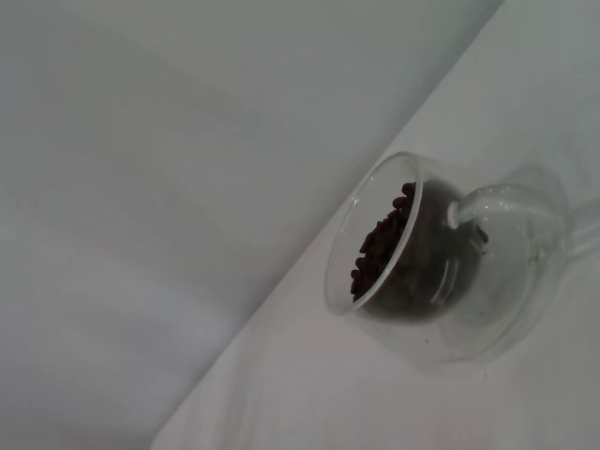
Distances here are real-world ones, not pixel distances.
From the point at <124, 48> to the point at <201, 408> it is 18.1 inches.
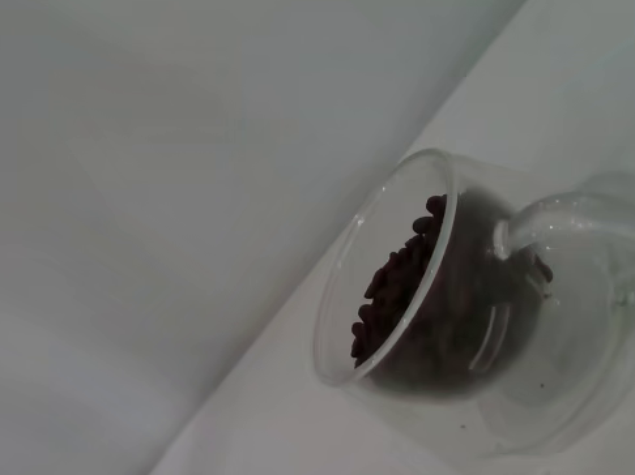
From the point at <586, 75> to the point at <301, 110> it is 8.4 inches.
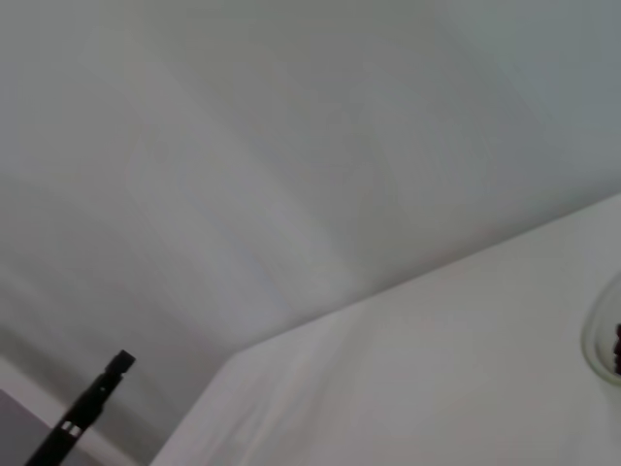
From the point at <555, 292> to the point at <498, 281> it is 2.9 inches.
